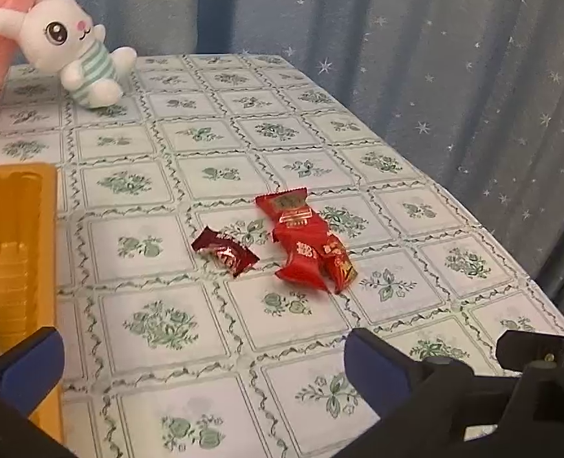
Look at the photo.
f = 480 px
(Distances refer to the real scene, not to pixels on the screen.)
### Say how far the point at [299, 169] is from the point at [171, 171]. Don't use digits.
Fourteen centimetres.

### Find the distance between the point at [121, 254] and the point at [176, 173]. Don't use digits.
Thirteen centimetres.

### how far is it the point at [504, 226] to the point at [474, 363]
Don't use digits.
One hundred five centimetres.

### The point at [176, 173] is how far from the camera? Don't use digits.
Forty-seven centimetres.

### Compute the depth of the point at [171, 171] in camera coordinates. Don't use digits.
Forty-seven centimetres.

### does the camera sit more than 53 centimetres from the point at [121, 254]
No.

